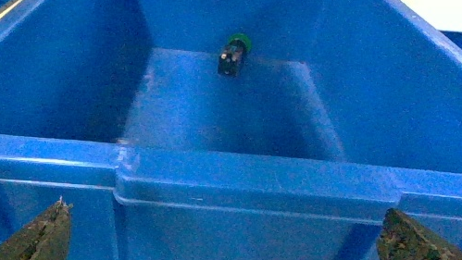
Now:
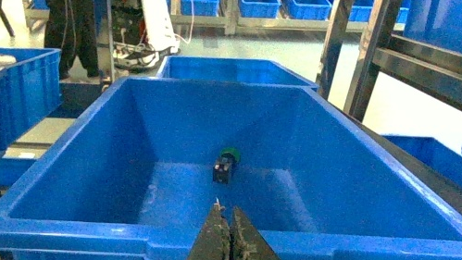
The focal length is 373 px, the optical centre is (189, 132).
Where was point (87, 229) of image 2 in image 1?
[26, 149]
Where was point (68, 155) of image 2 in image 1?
[26, 35]
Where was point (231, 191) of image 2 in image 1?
[239, 87]
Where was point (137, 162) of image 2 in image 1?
[130, 47]
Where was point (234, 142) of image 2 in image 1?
[246, 28]
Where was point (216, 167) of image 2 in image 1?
[222, 56]
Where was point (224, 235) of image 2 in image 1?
on the gripper
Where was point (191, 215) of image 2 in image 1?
[190, 112]
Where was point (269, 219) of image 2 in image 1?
[281, 120]
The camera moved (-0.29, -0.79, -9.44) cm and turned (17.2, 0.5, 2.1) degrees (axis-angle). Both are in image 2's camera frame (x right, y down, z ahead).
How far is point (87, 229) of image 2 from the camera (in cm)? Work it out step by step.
Same point in image 1: (26, 149)
Lens distortion: small
Corrected for the turn = (26, 149) rotated by (-17.2, -0.5, -2.1) degrees = (14, 273)
Parallax in x = 14 − 87 = -73 px
Pixels from centre = 14 − 189 = -175 px
Depth = (focal length × move right − pixels from centre × move ahead) ÷ parallax = (373 × (-0.29) − (-175) × (-9.44)) ÷ (-73) = (-108.17 − 1652) ÷ (-73) = -1760.17 ÷ (-73) = 24.1 cm
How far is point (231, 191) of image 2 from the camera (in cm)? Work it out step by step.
Same point in image 1: (239, 87)
Lens distortion: small
Corrected for the turn = (239, 87) rotated by (-17.2, -0.5, -2.1) degrees = (236, 198)
Parallax in y = 198 − 191 = 7 px, too small to triangulate
Depth ≈ 64.9 cm
